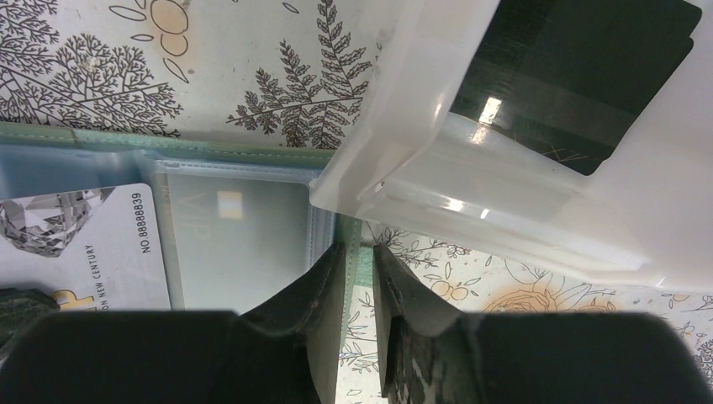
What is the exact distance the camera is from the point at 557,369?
30 millimetres

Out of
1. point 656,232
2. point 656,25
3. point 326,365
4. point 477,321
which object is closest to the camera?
point 477,321

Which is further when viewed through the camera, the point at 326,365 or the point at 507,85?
the point at 507,85

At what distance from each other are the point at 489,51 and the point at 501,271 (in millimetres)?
99

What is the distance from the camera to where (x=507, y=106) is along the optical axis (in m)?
0.126

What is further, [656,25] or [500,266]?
[500,266]

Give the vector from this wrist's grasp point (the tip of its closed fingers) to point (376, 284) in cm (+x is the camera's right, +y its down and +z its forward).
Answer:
(0.7, 1.4, 0.1)

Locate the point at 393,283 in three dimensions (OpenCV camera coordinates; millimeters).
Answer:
(9, 21, 97)

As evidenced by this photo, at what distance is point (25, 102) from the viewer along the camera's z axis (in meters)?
0.119

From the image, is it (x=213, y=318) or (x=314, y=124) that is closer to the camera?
(x=213, y=318)

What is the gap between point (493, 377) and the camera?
0.031 meters

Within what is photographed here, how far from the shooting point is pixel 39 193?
0.404 ft

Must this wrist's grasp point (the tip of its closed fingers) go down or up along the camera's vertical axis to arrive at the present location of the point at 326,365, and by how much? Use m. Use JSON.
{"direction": "down", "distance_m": 0.024}

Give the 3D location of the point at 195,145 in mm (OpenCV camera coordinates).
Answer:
(-58, -21, 127)

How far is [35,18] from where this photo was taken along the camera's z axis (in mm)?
108

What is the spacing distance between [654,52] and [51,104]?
203 mm

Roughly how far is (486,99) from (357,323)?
0.117 m

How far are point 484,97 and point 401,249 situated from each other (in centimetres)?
7.0

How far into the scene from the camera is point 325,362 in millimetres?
93

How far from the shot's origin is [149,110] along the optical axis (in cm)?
12.3

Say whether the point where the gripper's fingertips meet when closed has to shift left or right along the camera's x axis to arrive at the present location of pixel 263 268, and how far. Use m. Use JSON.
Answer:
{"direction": "left", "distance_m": 0.038}

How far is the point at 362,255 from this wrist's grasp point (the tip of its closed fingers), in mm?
7

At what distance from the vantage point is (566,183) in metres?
0.145

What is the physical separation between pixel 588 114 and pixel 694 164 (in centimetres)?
6.0

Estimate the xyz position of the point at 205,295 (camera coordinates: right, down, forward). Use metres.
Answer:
(-0.063, 0.037, 0.149)

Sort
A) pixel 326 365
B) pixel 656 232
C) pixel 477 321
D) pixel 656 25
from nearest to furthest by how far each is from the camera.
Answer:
1. pixel 477 321
2. pixel 326 365
3. pixel 656 25
4. pixel 656 232

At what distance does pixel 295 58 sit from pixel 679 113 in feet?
0.466
